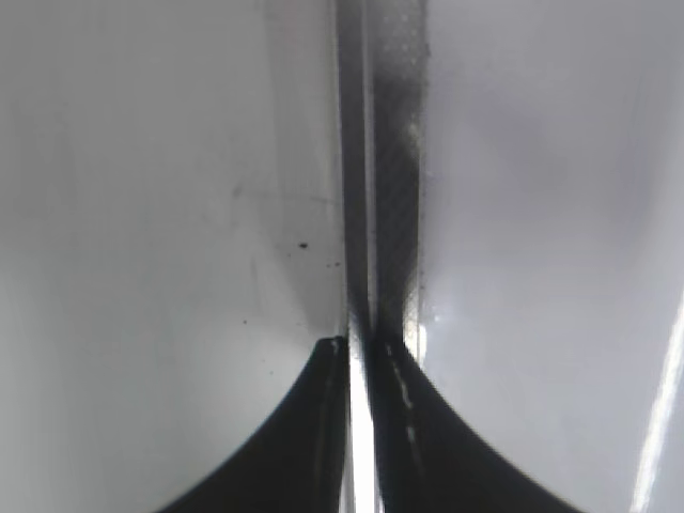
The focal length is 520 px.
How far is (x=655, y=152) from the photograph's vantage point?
0.111 metres

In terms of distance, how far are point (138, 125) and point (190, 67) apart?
0.049 ft

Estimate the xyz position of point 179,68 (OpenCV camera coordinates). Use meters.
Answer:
(-0.029, -0.031, 0.095)

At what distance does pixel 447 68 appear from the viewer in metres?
0.102

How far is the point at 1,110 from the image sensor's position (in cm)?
9.2

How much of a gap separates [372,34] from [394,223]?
3.8 centimetres

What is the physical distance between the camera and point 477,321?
0.407 feet

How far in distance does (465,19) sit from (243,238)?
61mm

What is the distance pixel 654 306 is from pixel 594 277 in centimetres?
1.8

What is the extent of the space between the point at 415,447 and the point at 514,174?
2.44 inches

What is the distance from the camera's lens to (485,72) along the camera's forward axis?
0.103 m

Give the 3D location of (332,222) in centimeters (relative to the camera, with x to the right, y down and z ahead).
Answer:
(-0.2, -0.3, 11.2)

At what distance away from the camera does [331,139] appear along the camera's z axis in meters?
0.106

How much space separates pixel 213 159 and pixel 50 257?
0.038m

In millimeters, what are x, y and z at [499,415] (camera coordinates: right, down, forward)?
(40, 45, 134)

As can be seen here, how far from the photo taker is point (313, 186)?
10.9 centimetres

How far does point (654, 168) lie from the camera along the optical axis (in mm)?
113

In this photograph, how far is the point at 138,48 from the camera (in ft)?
0.298
